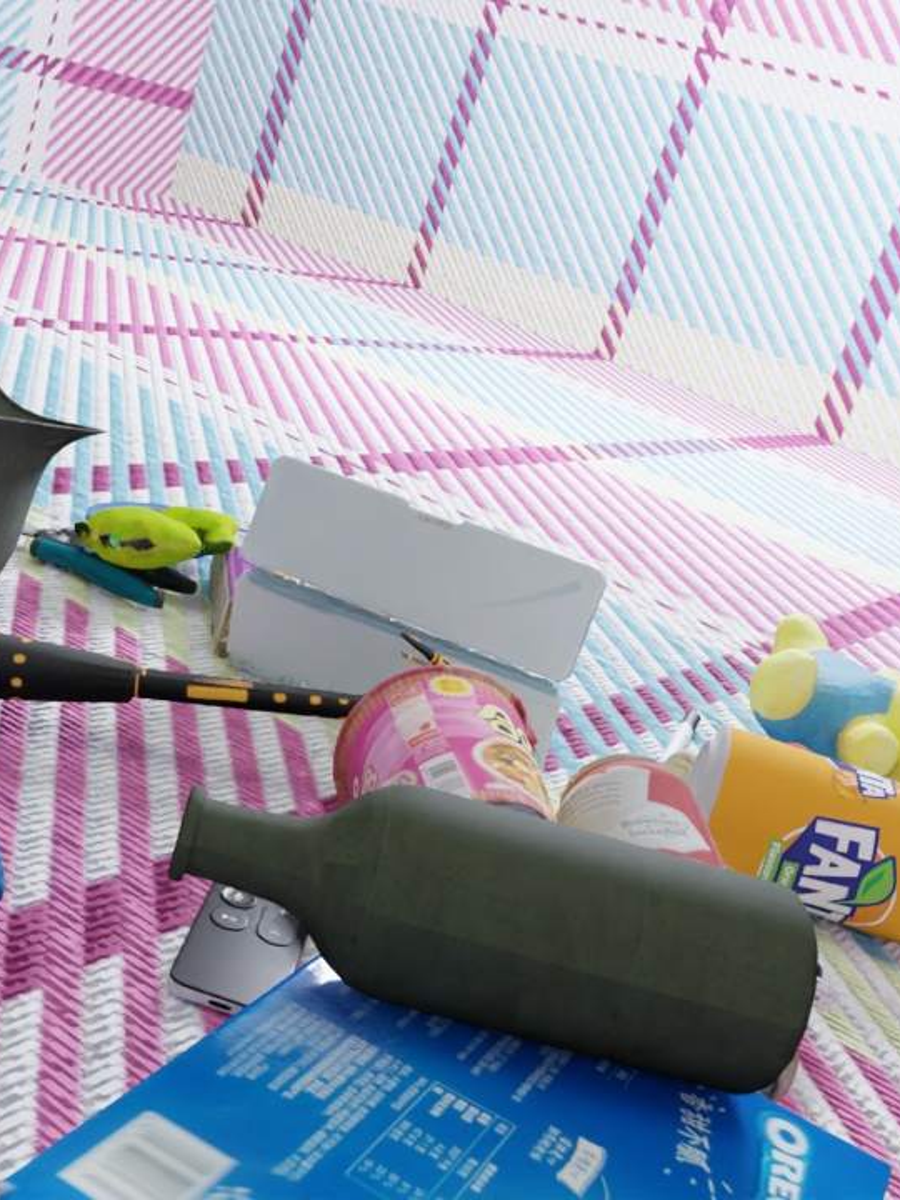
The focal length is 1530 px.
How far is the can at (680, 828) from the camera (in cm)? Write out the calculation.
Edges: (572, 774), (797, 1069)
Real size ~ 15.1 cm
Apparent size = sqrt((797 - 572)**2 + (1069 - 774)**2) = 371 px
Distance from the camera = focal length * real size / apparent size = 1530 * 15.1 / 371 = 62.3 cm
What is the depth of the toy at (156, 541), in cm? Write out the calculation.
Edges: (74, 532), (238, 532)
Real size ~ 10.3 cm
Apparent size = 238 - 74 = 164 px
Distance from the camera = focal length * real size / apparent size = 1530 * 10.3 / 164 = 96.1 cm
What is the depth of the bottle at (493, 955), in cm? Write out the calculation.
Edges: (178, 832), (813, 1000)
Real size ~ 21.6 cm
Apparent size = sqrt((813 - 178)**2 + (1000 - 832)**2) = 657 px
Distance from the camera = focal length * real size / apparent size = 1530 * 21.6 / 657 = 50.3 cm
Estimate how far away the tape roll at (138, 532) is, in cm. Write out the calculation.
Edges: (74, 529), (201, 541)
Real size ~ 8.7 cm
Apparent size = sqrt((201 - 74)**2 + (541 - 529)**2) = 128 px
Distance from the camera = focal length * real size / apparent size = 1530 * 8.7 / 128 = 104.0 cm
